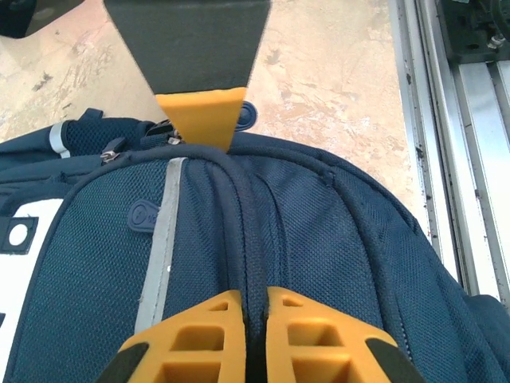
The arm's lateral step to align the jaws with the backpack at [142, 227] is 5 centimeters left.
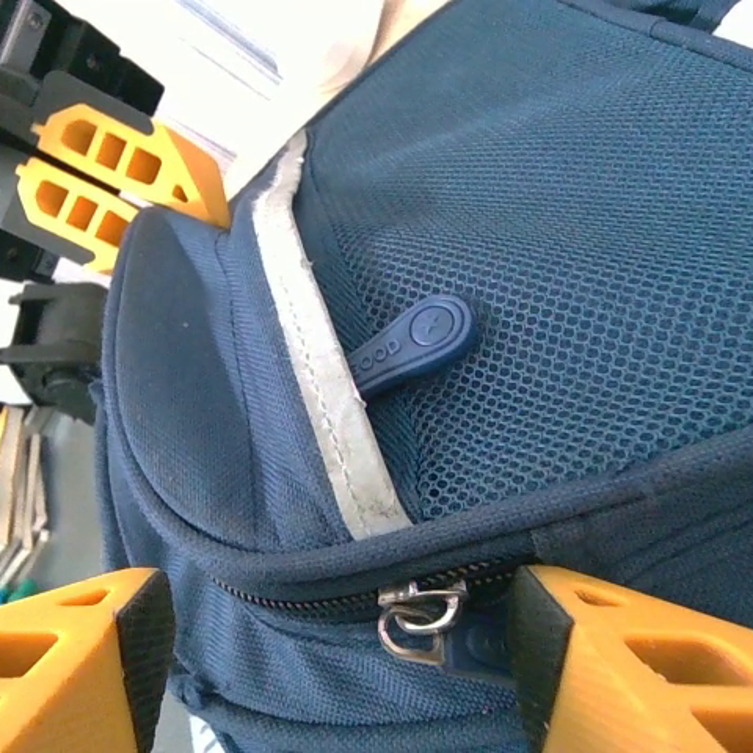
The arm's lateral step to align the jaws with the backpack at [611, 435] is 4 centimeters right.
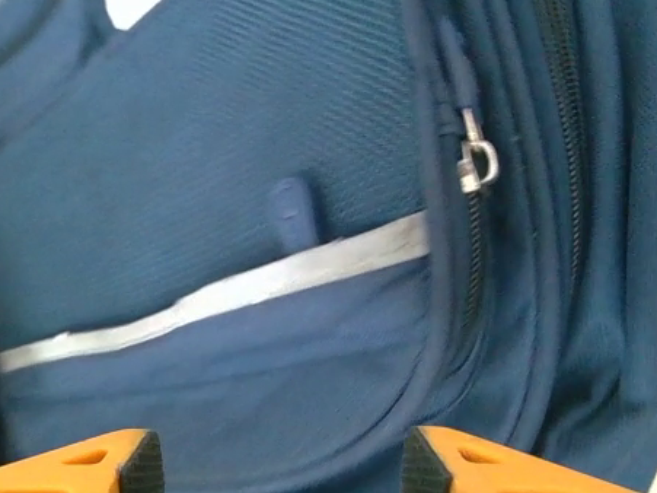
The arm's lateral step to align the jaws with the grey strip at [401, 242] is 3 centimeters right.
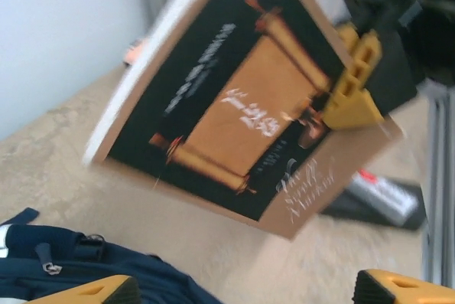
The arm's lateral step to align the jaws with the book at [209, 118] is 2 centimeters left.
